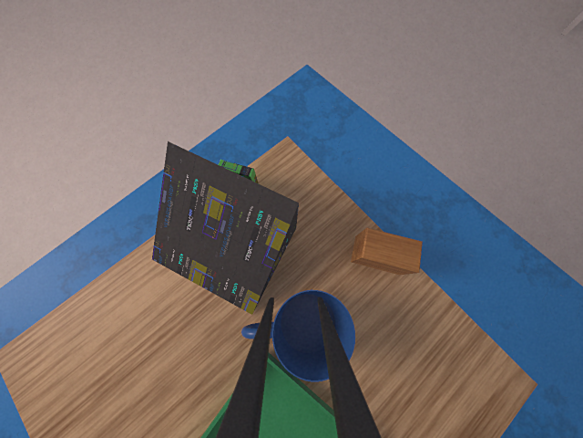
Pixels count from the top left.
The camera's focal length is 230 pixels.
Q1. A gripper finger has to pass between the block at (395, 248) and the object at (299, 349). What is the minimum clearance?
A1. 6 centimeters

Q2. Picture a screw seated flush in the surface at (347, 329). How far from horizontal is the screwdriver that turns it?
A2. 4 degrees

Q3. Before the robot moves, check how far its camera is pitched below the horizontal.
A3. 73 degrees

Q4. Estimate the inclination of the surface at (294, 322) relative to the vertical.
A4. 90 degrees

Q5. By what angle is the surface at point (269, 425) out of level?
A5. 0 degrees

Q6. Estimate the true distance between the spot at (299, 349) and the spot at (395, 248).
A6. 17 centimeters

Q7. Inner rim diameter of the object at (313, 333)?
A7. 8 centimeters

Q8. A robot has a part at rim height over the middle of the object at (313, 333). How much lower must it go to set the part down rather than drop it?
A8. 7 centimeters

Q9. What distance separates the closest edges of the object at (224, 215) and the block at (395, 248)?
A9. 8 centimeters

